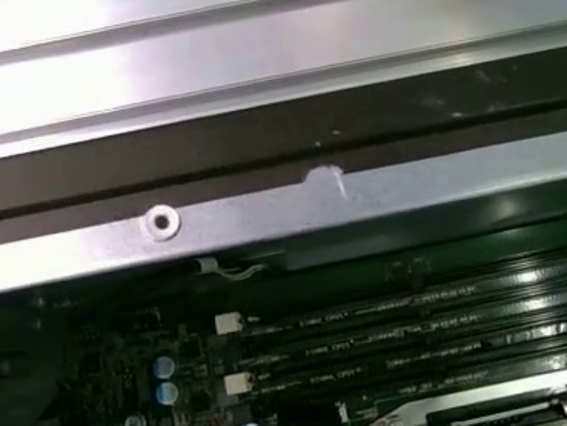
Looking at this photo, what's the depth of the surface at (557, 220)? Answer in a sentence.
From the lens, the surface at (557, 220) is about 0.231 metres away.
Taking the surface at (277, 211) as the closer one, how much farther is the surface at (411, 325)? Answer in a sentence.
Along the viewing axis, the surface at (411, 325) lies beyond the surface at (277, 211) by 0.141 metres.
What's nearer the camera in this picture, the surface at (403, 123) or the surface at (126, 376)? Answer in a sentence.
From the camera's viewpoint, the closer of the surface at (403, 123) and the surface at (126, 376) is the surface at (403, 123).
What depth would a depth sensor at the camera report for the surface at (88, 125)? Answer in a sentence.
The surface at (88, 125) is at a depth of 0.264 metres.
